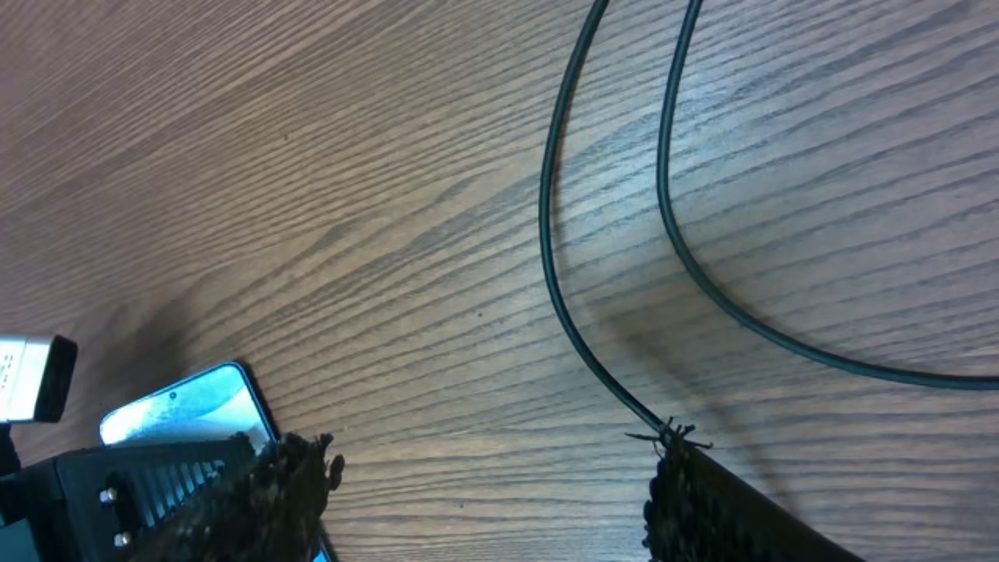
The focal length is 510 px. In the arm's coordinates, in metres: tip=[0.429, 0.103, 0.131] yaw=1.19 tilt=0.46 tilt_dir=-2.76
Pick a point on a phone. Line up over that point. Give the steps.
Phone: at (206, 408)
Spot straight below the gripper: (597, 327)
Gap right in the picture: about -0.231 m
Gap up in the picture: about -0.066 m
Picture right, in the arm's axes = (cos(yaw), sin(yaw)) = (cos(1.19), sin(1.19)) = (0.372, 0.928)
Picture up, in the arm's axes = (-sin(yaw), cos(yaw)) = (-0.928, 0.372)
Move = gap right * picture right + gap up * picture up = -0.231 * (0.372, 0.928) + (-0.066) * (-0.928, 0.372) = (-0.025, -0.239) m
Target = tip + move = (0.429, 0.103) + (-0.025, -0.239) = (0.404, -0.136) m
Distance to move = sqrt((-0.025)^2 + (-0.239)^2) = 0.240 m
Lined up already (within 0.02 m)? 0.240 >= 0.02, so no
